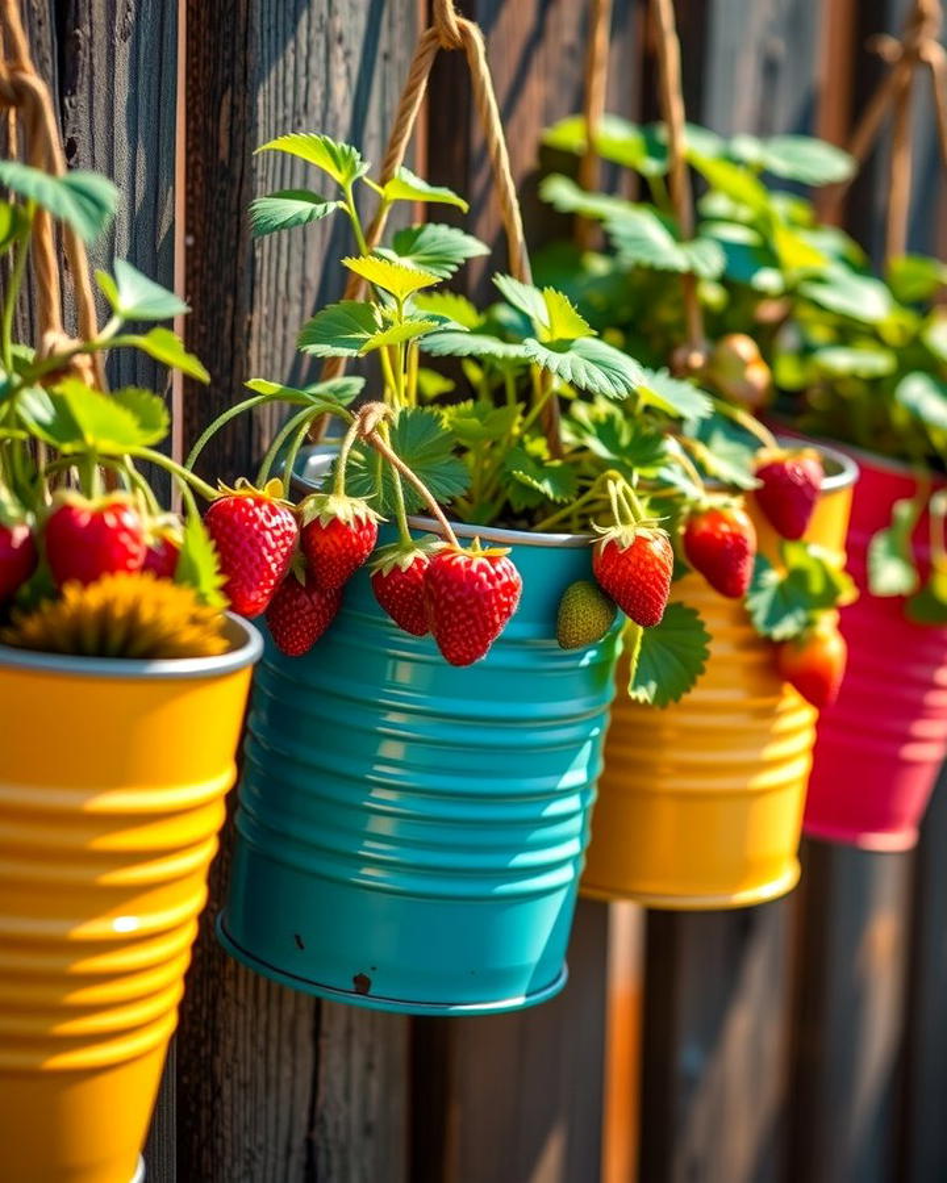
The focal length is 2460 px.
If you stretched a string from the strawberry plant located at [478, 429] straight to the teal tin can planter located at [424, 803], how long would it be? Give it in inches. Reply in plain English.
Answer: Roughly 4.8 inches.
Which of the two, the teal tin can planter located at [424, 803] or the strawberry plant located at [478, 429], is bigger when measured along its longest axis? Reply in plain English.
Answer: The strawberry plant, I'd say.
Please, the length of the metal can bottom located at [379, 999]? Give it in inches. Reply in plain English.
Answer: 4.2 inches or so.
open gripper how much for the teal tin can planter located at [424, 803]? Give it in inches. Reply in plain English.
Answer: Around 4.6 inches, I'd say.
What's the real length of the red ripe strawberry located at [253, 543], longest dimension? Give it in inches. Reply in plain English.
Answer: It comes to about 1.5 inches.
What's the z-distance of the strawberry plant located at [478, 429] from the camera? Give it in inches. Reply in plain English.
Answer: Maybe 31.0 inches.
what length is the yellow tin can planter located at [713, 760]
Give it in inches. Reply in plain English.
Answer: About 6.9 inches.
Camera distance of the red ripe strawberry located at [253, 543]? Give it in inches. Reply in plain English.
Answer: The red ripe strawberry located at [253, 543] sits about 27.5 inches away.
